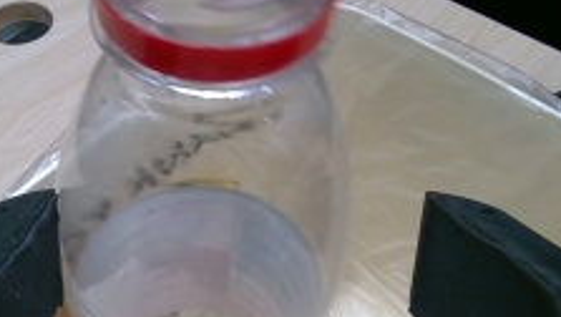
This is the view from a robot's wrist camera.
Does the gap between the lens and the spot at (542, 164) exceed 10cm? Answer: yes
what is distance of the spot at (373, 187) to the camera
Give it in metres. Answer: around 0.238m
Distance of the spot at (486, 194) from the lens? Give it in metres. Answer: around 0.207m
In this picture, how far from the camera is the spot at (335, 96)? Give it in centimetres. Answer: around 22.0cm
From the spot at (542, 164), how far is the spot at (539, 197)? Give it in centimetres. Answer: around 1.3cm
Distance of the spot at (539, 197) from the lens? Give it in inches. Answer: around 7.7in
